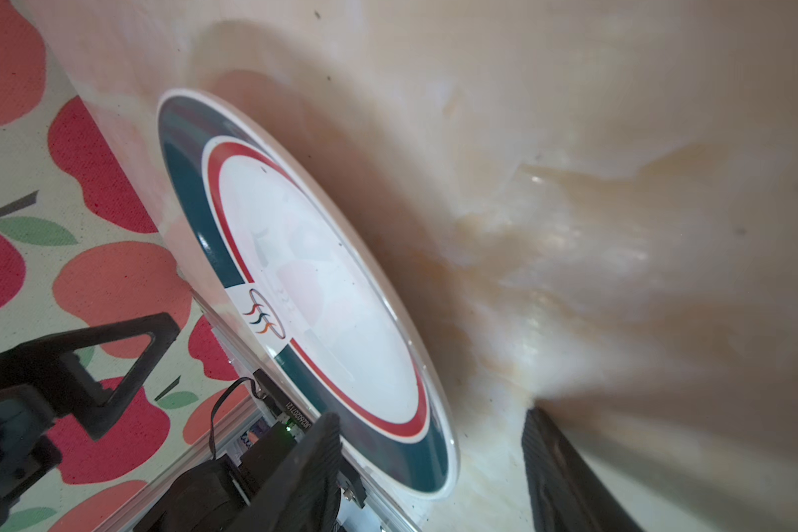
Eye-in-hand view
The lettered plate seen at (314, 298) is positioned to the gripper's left.
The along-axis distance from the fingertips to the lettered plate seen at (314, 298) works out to 6.1 cm.
